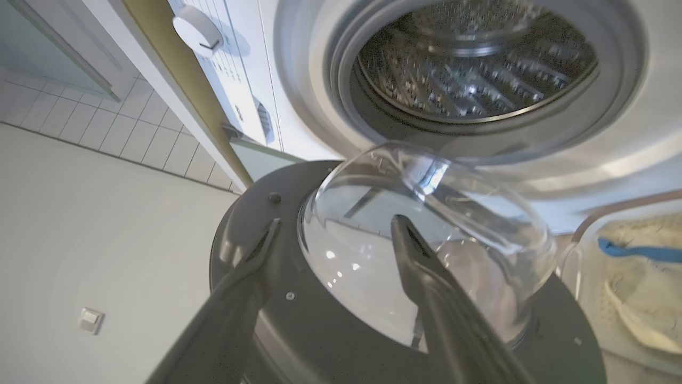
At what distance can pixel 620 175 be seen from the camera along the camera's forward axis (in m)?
0.308

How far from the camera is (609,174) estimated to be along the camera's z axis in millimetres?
313

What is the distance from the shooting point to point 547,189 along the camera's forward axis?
1.261ft

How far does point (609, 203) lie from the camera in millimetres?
354

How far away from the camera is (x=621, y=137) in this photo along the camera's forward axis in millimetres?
260

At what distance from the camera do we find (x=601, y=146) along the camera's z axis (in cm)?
28.4

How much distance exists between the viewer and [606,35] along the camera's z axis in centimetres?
18.0

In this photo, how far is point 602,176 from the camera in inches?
12.68
